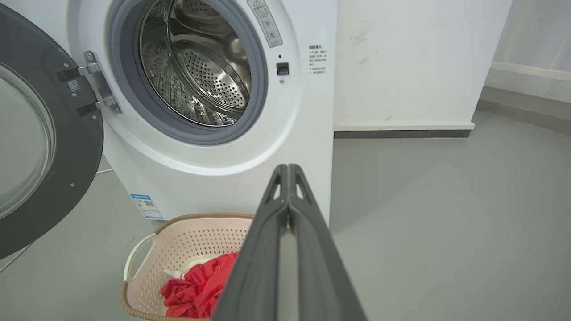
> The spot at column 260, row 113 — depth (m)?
Looks like 0.478 m.
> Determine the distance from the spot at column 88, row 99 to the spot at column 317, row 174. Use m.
0.529 m
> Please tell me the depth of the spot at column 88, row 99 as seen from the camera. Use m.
That's 0.462 m.
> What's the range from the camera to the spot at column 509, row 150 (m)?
The spot at column 509, row 150 sits about 0.904 m away.
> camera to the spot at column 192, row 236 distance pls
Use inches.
23.4 in.
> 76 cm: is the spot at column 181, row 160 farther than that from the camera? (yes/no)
No.
